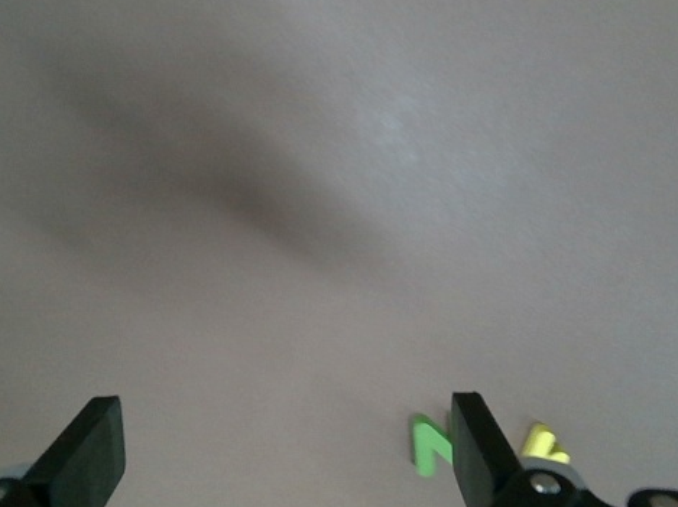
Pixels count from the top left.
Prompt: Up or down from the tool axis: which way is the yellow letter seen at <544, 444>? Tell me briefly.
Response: Go down.

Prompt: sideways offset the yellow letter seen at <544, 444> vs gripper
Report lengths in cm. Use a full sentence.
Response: The horizontal offset in the image from the tool tip to the yellow letter seen at <544, 444> is 12.7 centimetres right.

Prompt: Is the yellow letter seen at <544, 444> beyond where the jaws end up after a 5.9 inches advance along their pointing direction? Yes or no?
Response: no

